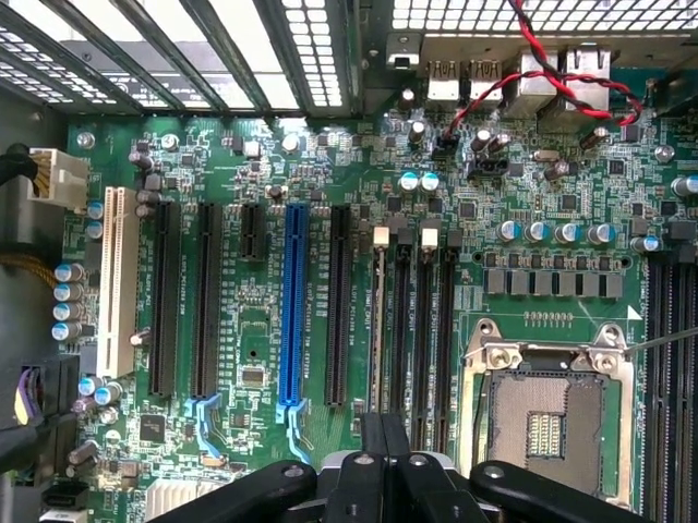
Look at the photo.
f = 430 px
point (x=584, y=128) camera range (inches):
7.6
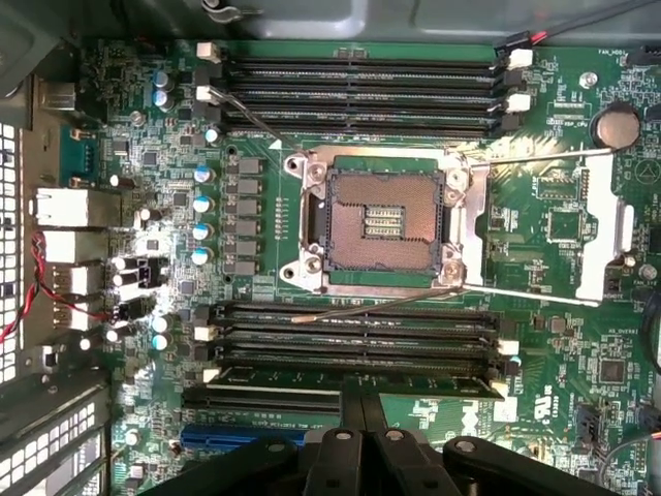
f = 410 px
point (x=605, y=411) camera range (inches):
8.2
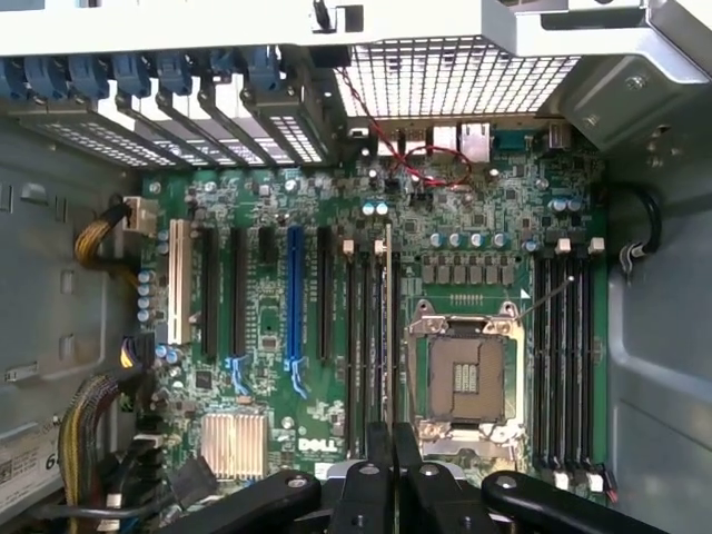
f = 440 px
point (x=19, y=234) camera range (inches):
8.8
